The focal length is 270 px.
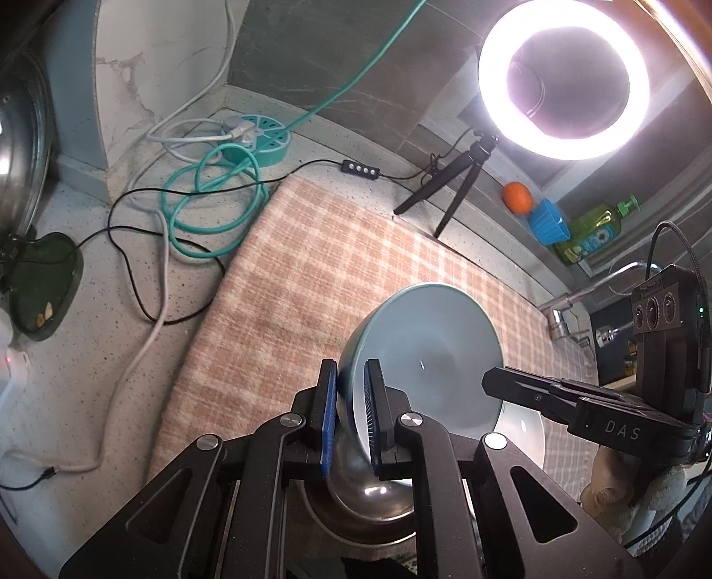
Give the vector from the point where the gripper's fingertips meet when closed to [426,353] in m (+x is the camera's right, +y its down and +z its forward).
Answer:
(0.046, 0.000, 0.030)

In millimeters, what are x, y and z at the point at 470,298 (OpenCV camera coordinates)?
(70, 1, 149)

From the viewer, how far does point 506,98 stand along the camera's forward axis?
0.223 m

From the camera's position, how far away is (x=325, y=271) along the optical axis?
0.978 feet

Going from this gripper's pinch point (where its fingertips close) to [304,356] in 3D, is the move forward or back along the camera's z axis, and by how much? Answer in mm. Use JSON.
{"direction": "forward", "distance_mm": 122}

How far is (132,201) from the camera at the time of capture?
0.810 ft

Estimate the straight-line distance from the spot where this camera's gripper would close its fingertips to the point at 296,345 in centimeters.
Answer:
13.4

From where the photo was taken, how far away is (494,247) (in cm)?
55.8

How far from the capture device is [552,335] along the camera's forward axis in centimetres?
46.0

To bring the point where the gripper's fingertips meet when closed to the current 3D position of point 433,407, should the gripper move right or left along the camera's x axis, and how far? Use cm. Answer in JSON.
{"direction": "right", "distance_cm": 5.1}

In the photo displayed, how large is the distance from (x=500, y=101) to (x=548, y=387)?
0.311m

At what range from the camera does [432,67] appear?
29.4cm

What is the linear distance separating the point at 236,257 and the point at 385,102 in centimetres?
34.7

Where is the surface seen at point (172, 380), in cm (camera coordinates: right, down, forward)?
(-17.1, 8.0, 21.3)

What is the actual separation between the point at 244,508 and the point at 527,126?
0.427 metres

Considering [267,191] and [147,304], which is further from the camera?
[267,191]

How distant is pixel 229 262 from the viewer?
0.286 m

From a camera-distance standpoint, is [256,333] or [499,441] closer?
[499,441]

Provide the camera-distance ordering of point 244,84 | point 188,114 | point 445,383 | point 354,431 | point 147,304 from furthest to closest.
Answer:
point 244,84 → point 188,114 → point 147,304 → point 445,383 → point 354,431

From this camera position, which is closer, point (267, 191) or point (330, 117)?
point (267, 191)

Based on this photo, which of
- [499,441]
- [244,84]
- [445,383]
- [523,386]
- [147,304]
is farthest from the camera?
[244,84]

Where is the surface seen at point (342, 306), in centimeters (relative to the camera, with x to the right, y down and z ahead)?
(-0.9, 1.1, 28.8)

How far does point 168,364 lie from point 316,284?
175 millimetres

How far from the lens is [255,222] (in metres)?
0.276

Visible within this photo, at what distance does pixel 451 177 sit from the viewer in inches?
14.59

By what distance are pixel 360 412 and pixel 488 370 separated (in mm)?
88

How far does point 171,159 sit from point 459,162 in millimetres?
427
